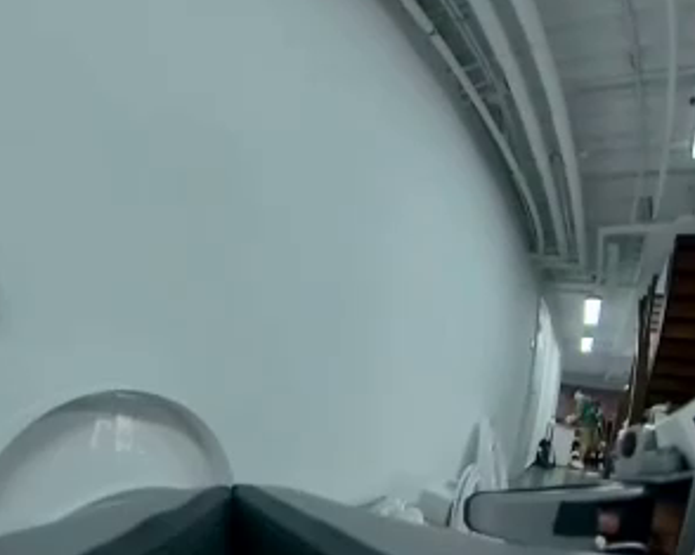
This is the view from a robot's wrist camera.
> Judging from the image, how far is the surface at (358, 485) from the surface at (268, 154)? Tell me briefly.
Estimated: 97.3 cm.
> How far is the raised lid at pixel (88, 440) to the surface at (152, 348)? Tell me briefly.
approx 26.3 cm
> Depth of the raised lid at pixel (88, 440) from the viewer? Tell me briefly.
Roughly 27.5 cm from the viewpoint.
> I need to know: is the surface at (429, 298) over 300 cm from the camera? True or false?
false
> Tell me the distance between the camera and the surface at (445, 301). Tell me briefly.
Approximately 157.2 cm.
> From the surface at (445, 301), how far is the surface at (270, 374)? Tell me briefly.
About 101.3 cm.
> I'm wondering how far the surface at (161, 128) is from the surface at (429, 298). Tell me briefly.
112.7 cm
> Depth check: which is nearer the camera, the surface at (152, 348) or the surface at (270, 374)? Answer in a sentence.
The surface at (152, 348) is in front.
